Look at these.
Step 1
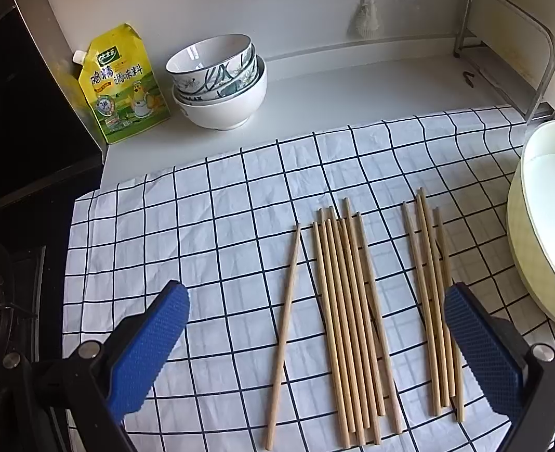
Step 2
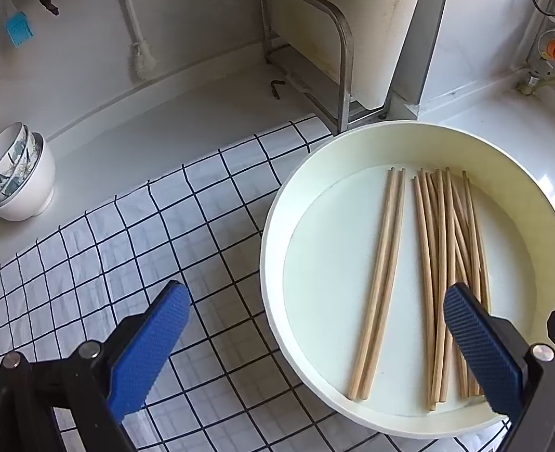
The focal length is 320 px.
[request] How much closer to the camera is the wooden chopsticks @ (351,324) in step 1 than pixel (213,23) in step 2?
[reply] 4.4 inches
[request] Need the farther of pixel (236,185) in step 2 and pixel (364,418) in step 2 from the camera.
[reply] pixel (236,185) in step 2
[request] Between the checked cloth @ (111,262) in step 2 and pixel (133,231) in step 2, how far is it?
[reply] 1.8 inches
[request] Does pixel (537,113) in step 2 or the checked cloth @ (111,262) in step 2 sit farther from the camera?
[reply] pixel (537,113) in step 2
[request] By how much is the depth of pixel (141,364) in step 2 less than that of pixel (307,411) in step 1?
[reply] 7.2 inches
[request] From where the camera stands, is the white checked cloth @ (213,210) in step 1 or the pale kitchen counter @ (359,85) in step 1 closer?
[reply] the white checked cloth
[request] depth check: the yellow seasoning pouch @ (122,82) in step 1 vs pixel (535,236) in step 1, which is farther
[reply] the yellow seasoning pouch @ (122,82) in step 1
